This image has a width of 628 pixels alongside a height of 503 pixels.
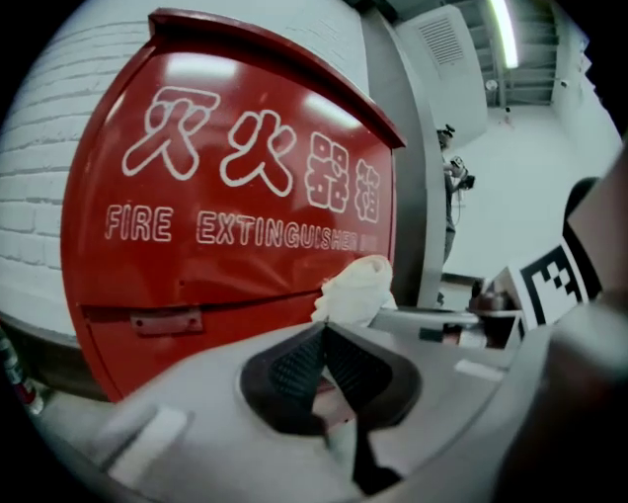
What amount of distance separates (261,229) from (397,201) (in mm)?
432

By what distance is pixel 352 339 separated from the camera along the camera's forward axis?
7.7 cm

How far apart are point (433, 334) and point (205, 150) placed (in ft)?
0.615

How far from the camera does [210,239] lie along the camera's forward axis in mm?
73

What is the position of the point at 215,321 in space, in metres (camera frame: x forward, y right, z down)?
(0.080, -0.062, 0.045)

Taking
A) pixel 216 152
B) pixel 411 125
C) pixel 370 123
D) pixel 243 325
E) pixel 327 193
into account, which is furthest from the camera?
pixel 411 125

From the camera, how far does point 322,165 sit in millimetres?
114

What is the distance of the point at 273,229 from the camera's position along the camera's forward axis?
9.5cm

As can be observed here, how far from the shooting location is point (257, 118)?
0.078m

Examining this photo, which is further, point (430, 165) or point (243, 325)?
point (430, 165)

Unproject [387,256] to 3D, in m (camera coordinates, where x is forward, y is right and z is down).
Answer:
(0.198, 0.105, 0.007)

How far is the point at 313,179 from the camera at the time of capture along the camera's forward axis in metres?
0.110

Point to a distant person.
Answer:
(451, 168)

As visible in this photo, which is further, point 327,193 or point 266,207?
point 327,193

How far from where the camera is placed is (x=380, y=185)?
0.566ft

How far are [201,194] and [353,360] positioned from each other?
125mm

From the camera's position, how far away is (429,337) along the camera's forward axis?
8.2cm

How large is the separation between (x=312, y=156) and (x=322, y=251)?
0.079 metres
